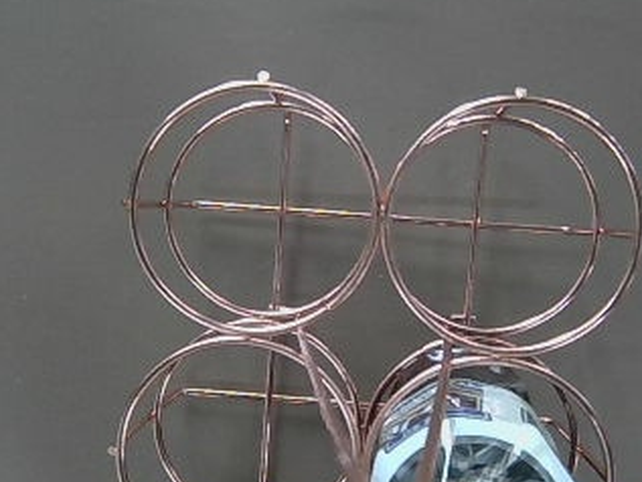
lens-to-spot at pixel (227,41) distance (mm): 447
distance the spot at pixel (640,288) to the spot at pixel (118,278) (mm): 245
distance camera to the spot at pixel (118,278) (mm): 445
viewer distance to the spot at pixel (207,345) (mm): 436
